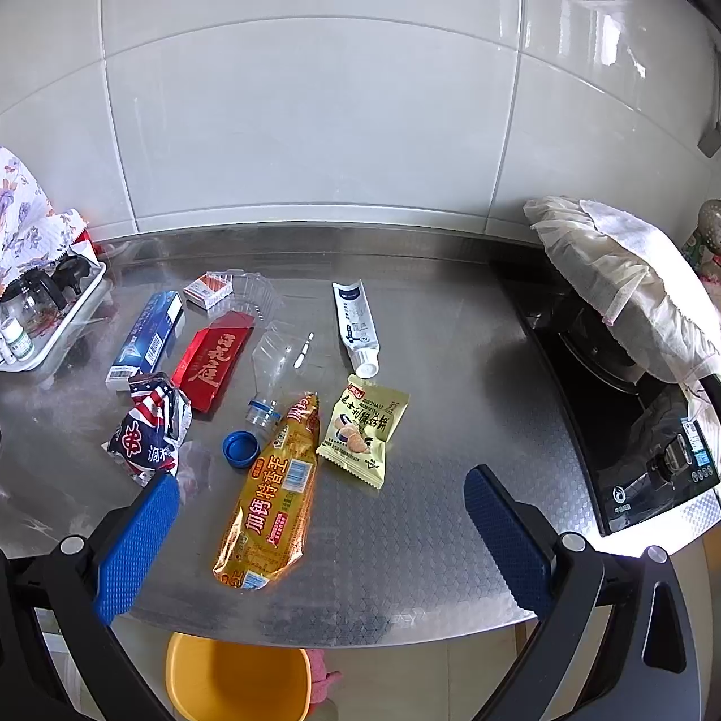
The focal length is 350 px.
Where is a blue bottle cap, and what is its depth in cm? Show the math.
Location: (241, 448)
Endpoints: (225, 458), (257, 440)
Apparent size = √((257 − 225)² + (458 − 440)²) = 37 px
Physical size ≈ 3.2 cm
Depth = focal length × physical size / apparent size = 350 × 3.2 / 37 = 30.3 cm
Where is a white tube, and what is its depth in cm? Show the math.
Location: (354, 317)
Endpoints: (340, 333), (374, 325)
Apparent size = √((374 − 340)² + (333 − 325)²) = 35 px
Physical size ≈ 4.0 cm
Depth = focal length × physical size / apparent size = 350 × 4.0 / 35 = 40.0 cm
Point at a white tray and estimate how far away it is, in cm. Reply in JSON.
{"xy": [43, 343], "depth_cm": 38.5}
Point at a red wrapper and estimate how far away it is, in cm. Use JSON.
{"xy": [207, 361], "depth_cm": 34.7}
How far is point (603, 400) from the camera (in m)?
0.328
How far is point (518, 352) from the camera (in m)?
0.386
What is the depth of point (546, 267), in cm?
51.3
